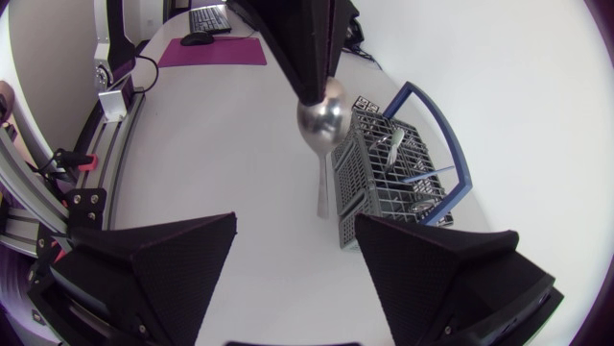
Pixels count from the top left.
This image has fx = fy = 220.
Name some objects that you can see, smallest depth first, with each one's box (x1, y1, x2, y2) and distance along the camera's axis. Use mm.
1. gray cutlery basket: [331, 110, 446, 251]; 299 mm
2. black computer mouse: [180, 32, 214, 46]; 603 mm
3. purple mat: [158, 37, 267, 67]; 638 mm
4. black keyboard: [190, 6, 231, 34]; 778 mm

